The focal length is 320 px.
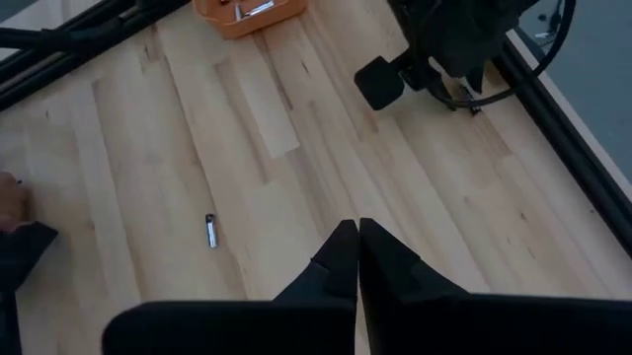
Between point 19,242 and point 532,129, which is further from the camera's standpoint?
point 19,242

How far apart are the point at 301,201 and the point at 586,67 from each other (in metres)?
1.338

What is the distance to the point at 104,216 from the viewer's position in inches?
17.91

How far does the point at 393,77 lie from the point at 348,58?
0.395ft

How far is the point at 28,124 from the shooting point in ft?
1.723

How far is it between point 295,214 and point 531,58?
1.084ft

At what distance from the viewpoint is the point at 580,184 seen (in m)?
0.333

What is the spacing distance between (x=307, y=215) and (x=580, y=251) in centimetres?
28.8

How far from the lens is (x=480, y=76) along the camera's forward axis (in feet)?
1.151

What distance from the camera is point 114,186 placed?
462mm

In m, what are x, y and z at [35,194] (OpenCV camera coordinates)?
(-0.436, 0.025, 0.491)

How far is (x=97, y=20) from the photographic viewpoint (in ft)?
1.696

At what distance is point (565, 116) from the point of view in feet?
1.107

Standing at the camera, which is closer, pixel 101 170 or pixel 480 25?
pixel 480 25

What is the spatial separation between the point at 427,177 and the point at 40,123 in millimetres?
603

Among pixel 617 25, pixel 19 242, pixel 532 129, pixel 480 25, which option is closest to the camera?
pixel 480 25

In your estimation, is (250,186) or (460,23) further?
(250,186)

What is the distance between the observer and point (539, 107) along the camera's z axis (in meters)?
0.346

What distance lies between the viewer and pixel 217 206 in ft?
1.376

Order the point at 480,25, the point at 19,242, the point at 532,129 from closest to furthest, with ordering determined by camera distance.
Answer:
the point at 480,25
the point at 532,129
the point at 19,242

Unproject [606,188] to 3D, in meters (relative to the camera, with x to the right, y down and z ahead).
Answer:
(0.287, 0.010, 0.317)

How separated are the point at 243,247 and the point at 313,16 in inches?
12.93

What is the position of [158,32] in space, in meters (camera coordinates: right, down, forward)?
(-0.254, -0.233, 0.507)
